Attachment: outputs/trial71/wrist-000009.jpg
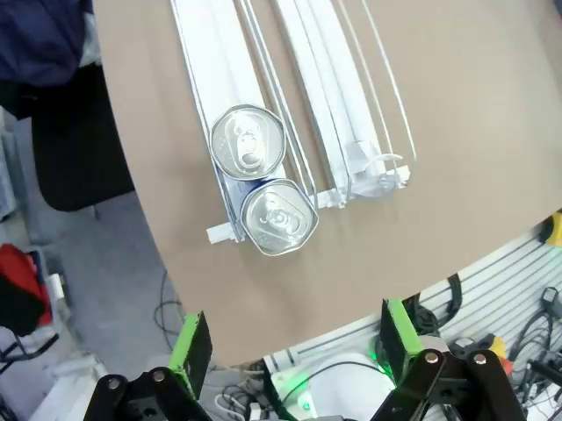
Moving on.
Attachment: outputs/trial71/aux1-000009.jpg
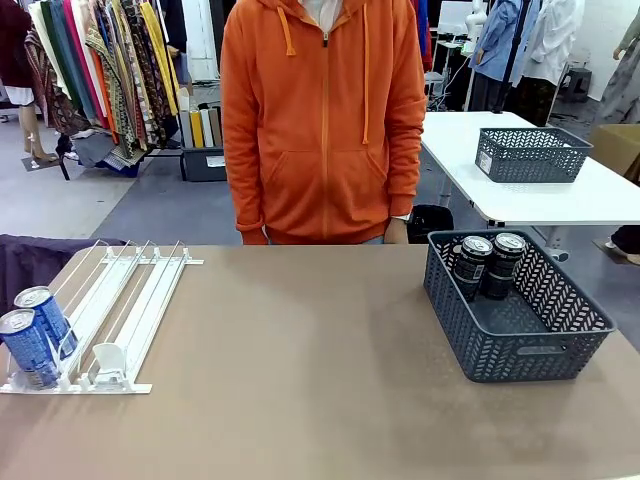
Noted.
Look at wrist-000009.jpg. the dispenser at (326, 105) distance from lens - 33.8 centimeters
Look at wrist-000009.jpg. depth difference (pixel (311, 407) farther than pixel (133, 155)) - 19.5 centimeters
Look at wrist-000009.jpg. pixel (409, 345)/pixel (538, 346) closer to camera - pixel (409, 345)
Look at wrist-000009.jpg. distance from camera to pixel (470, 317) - 59.3 centimeters
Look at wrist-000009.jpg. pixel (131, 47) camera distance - 29.8 centimeters
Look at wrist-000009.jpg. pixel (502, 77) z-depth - 37.5 centimeters
